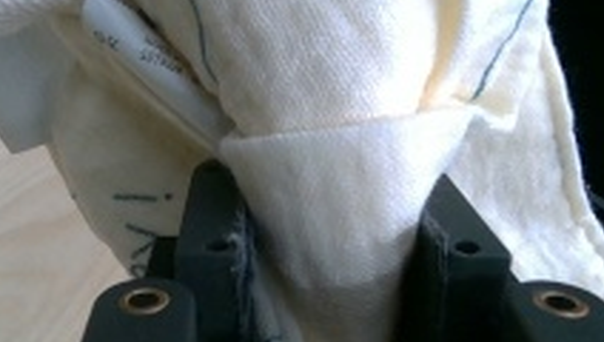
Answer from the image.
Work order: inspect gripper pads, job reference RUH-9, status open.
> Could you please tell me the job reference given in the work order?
The job reference is RUH-9.
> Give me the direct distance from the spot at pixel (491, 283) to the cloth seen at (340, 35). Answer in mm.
38 mm
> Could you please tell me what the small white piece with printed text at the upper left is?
It is a label, seemingly a fabric tag.
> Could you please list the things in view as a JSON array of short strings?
["cream cloth with dark stitching", "white label", "black gripper jaws", "light wooden surface"]
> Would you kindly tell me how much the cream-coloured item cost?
I'm sorry, but I can't tell its price from the photo.
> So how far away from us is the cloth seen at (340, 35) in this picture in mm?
84 mm
